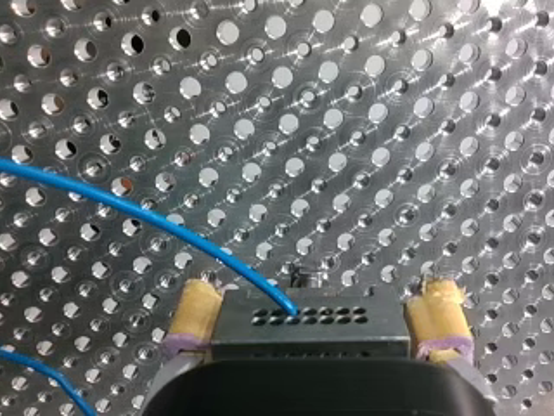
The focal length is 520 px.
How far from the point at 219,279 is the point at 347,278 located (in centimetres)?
6.4

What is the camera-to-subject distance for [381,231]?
0.812ft

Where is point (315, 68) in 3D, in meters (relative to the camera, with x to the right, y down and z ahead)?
(0.017, -0.060, 0.224)

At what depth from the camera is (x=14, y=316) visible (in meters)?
0.27

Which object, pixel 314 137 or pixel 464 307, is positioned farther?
pixel 464 307

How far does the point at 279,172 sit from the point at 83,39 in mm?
98

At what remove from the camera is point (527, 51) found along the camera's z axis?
0.714 ft

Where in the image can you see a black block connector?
[309, 319]

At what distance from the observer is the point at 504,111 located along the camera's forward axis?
0.742 ft

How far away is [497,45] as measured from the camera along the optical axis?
21.8cm

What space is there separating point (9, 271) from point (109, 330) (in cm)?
5.5

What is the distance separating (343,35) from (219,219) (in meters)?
0.10

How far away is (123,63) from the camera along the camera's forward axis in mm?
227

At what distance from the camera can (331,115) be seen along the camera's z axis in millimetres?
230

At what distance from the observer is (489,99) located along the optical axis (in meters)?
0.23

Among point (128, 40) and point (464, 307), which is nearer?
point (128, 40)

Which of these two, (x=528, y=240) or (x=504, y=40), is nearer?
(x=504, y=40)

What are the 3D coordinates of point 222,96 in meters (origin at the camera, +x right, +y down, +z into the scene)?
(-0.023, -0.048, 0.230)

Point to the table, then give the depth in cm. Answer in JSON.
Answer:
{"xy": [483, 130], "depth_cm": 23.0}
